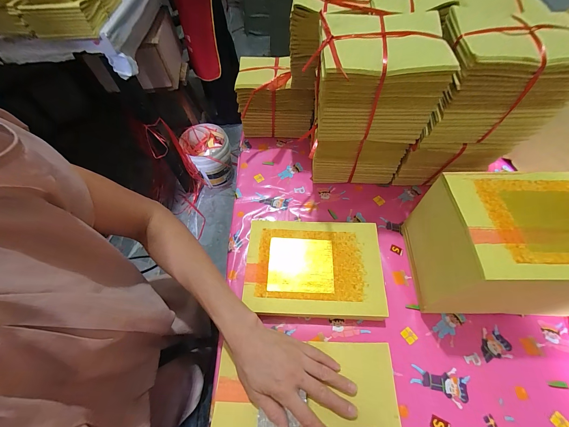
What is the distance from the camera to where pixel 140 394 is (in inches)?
12.99

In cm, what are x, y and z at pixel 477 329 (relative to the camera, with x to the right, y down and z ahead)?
(30.7, 18.4, 38.7)

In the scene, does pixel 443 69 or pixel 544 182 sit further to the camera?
pixel 544 182

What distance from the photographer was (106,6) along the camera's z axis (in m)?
0.782

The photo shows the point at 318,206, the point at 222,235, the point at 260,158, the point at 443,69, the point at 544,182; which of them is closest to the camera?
the point at 443,69

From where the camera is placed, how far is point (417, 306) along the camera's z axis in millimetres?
402

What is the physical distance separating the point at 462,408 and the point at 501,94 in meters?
0.425

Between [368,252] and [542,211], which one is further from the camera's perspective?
[368,252]

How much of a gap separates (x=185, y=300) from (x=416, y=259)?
449 mm

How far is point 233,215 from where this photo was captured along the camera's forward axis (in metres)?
0.491

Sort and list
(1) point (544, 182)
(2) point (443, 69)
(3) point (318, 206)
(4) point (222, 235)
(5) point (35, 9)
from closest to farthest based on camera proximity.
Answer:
(2) point (443, 69), (1) point (544, 182), (3) point (318, 206), (5) point (35, 9), (4) point (222, 235)

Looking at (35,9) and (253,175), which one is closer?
(253,175)

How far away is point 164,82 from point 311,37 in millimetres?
994

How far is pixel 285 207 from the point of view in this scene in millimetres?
501

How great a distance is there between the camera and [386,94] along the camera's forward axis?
324 millimetres

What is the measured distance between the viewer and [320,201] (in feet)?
1.658

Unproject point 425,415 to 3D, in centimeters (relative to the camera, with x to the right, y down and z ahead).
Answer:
(19.4, 27.7, 33.5)

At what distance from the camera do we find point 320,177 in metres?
0.515

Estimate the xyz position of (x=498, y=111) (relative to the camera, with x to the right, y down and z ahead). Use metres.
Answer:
(0.296, -0.141, 0.336)

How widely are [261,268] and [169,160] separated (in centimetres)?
102.5

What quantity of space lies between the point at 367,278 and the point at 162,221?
1.091ft

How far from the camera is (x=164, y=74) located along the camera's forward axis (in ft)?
3.588

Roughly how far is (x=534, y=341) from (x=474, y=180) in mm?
274
